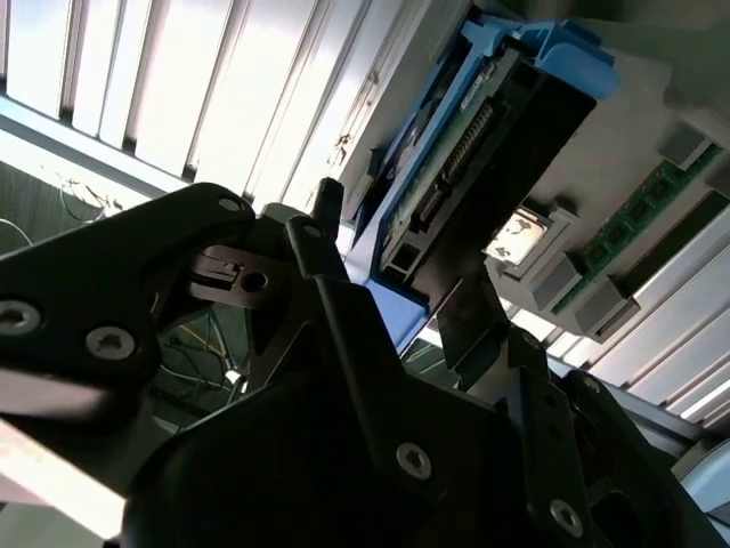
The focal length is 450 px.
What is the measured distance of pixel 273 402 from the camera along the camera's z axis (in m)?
0.075

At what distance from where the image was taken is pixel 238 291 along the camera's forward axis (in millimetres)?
111

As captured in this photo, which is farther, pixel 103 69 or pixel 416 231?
pixel 103 69

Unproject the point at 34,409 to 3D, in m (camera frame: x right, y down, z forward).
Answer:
(-0.044, 0.019, 0.060)

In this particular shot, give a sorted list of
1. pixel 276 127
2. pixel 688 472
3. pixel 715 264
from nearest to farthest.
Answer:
pixel 276 127, pixel 715 264, pixel 688 472

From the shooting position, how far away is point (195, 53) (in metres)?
0.251

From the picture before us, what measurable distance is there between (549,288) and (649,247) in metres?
0.066

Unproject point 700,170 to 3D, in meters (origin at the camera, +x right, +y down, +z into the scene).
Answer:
(0.172, -0.052, 0.228)

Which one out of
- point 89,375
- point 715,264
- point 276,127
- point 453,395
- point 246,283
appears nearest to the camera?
point 89,375

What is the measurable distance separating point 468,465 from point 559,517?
0.61 inches

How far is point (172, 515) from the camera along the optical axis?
5.4 centimetres

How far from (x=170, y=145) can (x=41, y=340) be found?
249mm

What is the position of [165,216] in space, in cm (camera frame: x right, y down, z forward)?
(-4.1, -1.2, 9.3)

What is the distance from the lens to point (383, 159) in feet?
0.838

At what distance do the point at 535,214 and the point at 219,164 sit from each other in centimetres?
19.6

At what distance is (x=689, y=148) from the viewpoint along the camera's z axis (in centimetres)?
23.0

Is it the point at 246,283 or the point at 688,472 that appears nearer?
the point at 246,283

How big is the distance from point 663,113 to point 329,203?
0.679 feet

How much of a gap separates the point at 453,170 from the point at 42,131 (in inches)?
11.24

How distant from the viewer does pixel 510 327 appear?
0.402ft

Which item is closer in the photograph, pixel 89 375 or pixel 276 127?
pixel 89 375

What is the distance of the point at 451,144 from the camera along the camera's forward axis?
0.122 metres

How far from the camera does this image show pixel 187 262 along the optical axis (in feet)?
0.308
